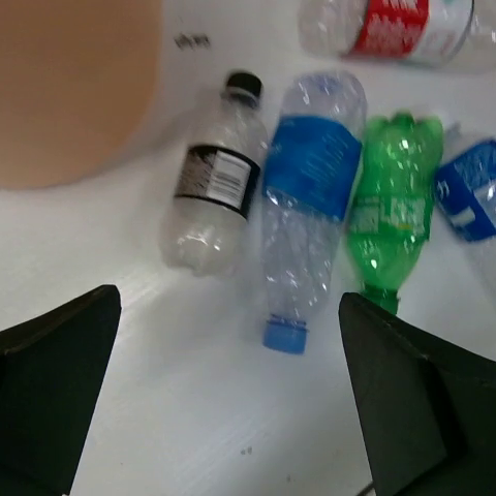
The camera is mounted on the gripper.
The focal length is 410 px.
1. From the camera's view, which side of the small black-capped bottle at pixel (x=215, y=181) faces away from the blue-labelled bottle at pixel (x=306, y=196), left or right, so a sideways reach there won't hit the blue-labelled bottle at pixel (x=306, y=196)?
Left.
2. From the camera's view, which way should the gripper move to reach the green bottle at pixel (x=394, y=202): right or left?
Right.
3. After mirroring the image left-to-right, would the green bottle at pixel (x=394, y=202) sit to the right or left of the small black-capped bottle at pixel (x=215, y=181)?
Left.
